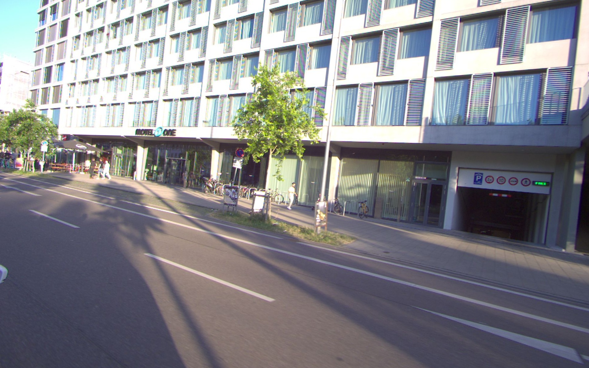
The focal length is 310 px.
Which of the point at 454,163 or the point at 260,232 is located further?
the point at 454,163

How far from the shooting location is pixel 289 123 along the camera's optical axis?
1230 centimetres

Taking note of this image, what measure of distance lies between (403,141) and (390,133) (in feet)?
2.87

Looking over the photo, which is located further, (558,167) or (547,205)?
(547,205)

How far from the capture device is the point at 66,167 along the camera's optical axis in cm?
4008

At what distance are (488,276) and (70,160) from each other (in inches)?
1900

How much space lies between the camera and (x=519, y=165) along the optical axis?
50.3 ft

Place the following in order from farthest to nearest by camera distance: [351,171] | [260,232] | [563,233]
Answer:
[351,171]
[563,233]
[260,232]

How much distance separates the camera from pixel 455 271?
8.11m

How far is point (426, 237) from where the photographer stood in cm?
1337

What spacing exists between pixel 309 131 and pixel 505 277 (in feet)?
28.4

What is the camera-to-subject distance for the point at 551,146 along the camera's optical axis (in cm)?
1294

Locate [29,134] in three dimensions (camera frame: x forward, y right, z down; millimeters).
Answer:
(26337, -22178, -3985)

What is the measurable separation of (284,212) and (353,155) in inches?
245

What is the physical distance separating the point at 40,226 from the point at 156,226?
284 centimetres

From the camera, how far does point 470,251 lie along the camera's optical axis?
11.2 metres

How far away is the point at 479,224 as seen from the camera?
3120cm

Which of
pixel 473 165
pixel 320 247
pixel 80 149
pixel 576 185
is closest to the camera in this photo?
pixel 320 247

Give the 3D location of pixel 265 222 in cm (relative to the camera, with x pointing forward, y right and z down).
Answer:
(1250, -116, 149)

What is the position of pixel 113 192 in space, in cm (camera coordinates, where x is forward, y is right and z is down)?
(1989, -1155, 49)

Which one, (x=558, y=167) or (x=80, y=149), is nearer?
(x=558, y=167)

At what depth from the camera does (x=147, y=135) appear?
94.8 ft

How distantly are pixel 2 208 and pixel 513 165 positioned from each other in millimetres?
20499
